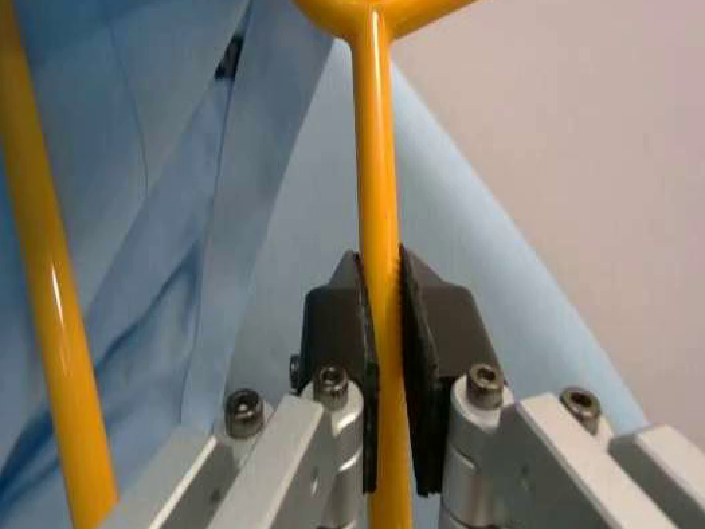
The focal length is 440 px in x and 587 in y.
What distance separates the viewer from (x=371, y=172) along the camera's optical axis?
12.9cm

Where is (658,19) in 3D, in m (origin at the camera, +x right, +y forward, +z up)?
(0.347, 0.508, 0.208)

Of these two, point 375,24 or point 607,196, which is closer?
point 375,24

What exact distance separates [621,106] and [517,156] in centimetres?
12.3

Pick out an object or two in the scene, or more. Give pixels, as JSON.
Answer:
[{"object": "hanger", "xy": [375, 163]}]

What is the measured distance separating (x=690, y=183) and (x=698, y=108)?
0.210ft

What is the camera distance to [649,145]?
53.4 cm

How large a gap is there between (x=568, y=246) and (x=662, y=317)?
131mm

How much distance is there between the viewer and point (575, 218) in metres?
0.591

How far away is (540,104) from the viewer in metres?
0.571

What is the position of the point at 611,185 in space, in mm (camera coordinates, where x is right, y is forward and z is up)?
(330, 564, 75)

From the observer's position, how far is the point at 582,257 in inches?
23.41

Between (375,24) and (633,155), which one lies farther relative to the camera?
(633,155)

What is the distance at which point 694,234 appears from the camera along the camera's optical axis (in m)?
0.534

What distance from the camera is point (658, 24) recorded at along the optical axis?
0.509 meters

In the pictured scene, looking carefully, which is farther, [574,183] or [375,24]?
[574,183]

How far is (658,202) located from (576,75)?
154 mm

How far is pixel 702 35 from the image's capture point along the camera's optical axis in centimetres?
49.8
